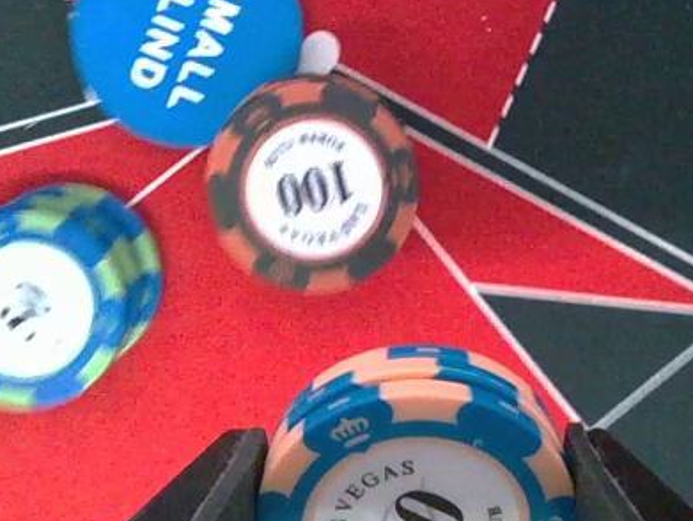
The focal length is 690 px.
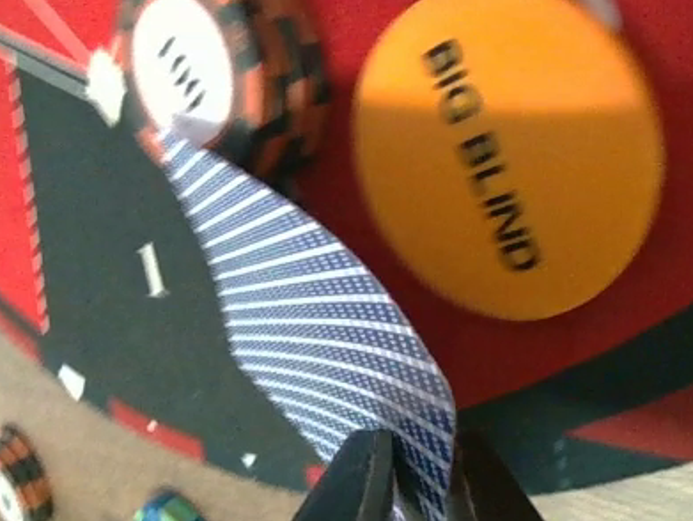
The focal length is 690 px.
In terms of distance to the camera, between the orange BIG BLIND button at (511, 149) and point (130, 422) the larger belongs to point (130, 422).
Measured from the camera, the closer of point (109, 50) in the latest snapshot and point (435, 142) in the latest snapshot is point (435, 142) in the latest snapshot.
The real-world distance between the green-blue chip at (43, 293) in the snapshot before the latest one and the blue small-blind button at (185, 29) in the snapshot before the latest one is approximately 2.4 in.
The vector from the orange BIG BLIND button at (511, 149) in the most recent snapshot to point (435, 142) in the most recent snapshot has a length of 0.5 in.
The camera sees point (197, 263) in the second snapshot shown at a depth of 6.4 in.
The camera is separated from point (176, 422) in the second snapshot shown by 7.6 in.
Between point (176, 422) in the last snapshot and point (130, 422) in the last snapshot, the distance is 1.0 in.
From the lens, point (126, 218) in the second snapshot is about 6.9 in away.
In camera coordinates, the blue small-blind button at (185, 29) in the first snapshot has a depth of 5.7 in.
